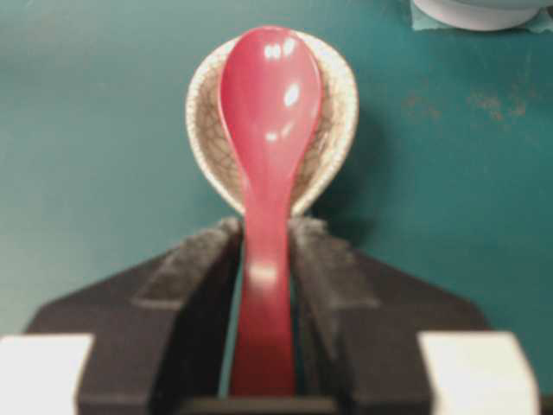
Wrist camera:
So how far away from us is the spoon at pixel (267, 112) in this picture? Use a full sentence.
Measured from the camera, the spoon at pixel (267, 112) is 20.6cm away.
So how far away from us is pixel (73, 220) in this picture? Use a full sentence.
Measured from the camera, pixel (73, 220) is 22.0cm away.
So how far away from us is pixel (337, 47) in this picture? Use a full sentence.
Measured from the camera, pixel (337, 47) is 27.0cm away.
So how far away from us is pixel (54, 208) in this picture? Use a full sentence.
Measured from the camera, pixel (54, 208) is 22.4cm away.
